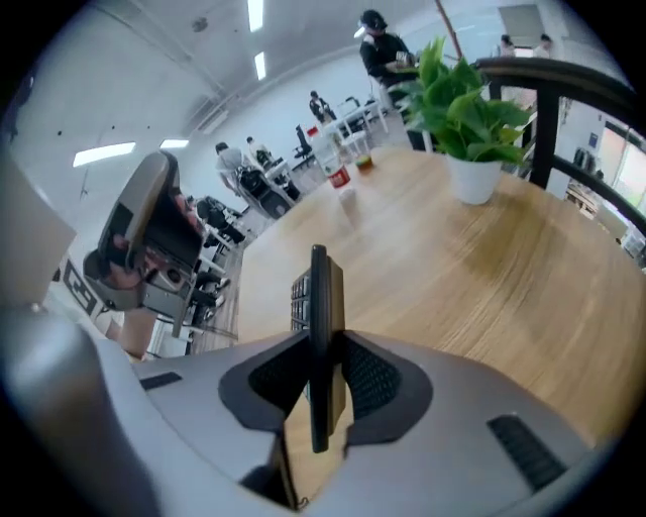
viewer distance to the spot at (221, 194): 438.2 cm.
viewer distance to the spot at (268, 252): 55.1 cm.
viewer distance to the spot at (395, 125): 306.7 cm.
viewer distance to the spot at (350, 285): 29.4 cm.
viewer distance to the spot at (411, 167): 40.6 cm.
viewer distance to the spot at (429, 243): 25.2 cm.
